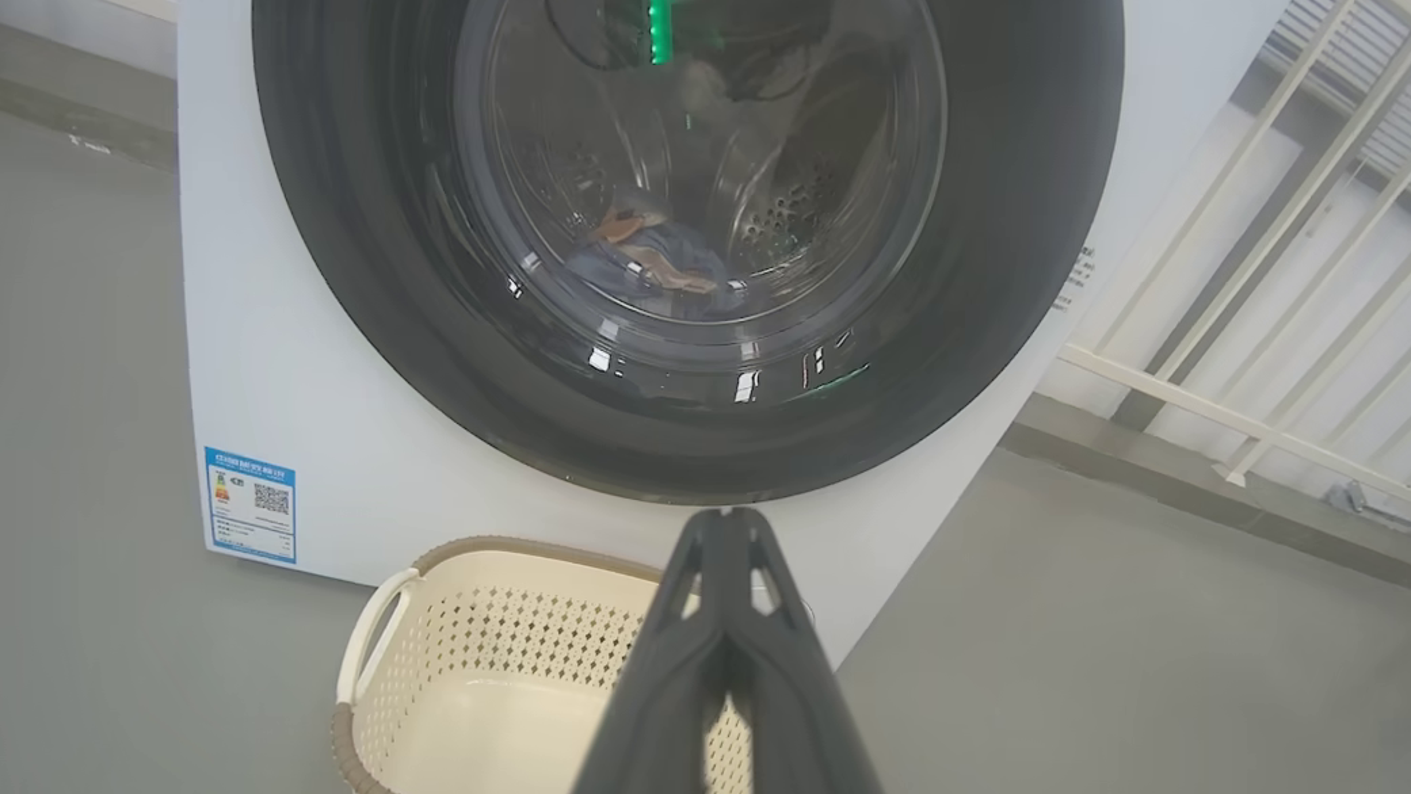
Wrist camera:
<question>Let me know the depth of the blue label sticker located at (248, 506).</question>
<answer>The estimated depth of the blue label sticker located at (248, 506) from the camera is 49.5cm.</answer>
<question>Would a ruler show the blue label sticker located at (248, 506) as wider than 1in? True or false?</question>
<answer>true</answer>
